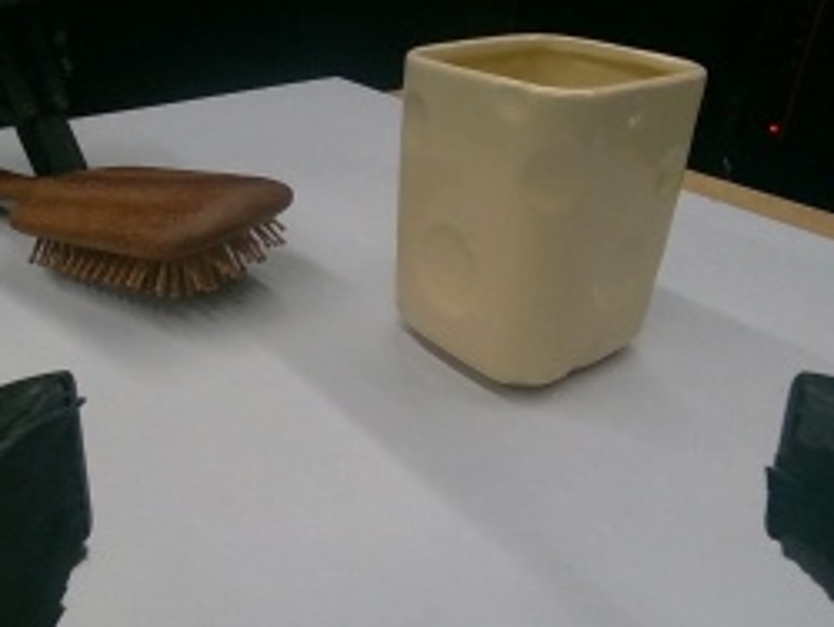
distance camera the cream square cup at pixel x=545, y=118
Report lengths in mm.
209 mm

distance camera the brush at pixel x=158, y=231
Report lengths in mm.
287 mm

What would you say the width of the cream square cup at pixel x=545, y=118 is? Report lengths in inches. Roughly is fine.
4 in

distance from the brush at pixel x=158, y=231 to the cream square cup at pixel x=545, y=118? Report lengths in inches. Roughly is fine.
6 in

